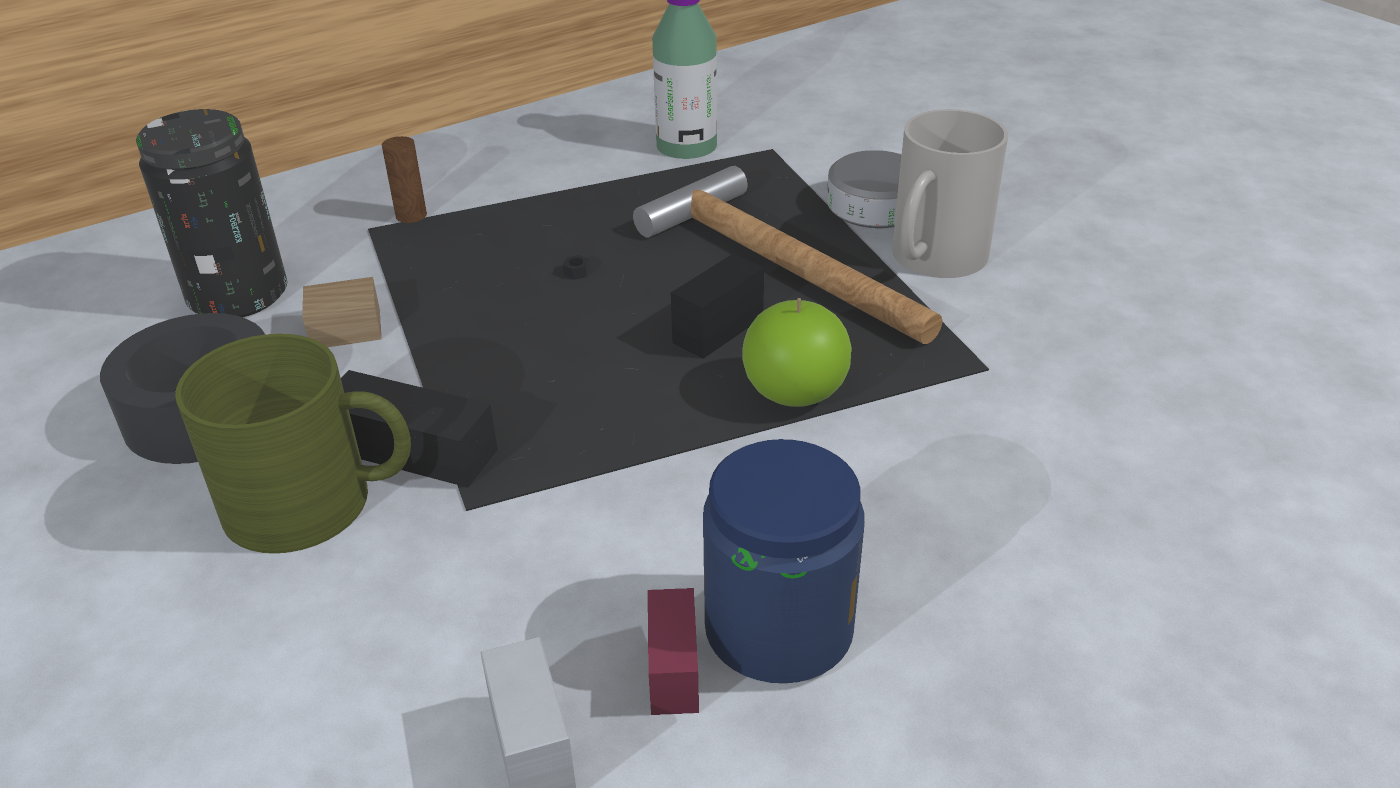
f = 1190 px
[request] The mug at <288, 456>: less than 40 cm from camera? (Y/N)
[reply] N.
[request] How much farther from the camera is the block at <342, 312> than pixel <799, 554>?
[reply] 30.0 cm.
[request] Is it more than 160 cm from the camera to pixel <1230, 682>? (Y/N)
[reply] N.
[request] Identify the one closer to the camera: pixel <193, 404> or pixel <370, 304>.
[reply] Pixel <193, 404>.
[request] Of pixel <902, 679> and pixel <88, 332>, which has the smaller depth?
[reply] Pixel <902, 679>.
[request] How far back from the lens is the can at <865, 188>?
[reply] 100.8 cm.
[request] Pixel <681, 220>: more than 250 cm from the lens or not? (Y/N)
[reply] N.
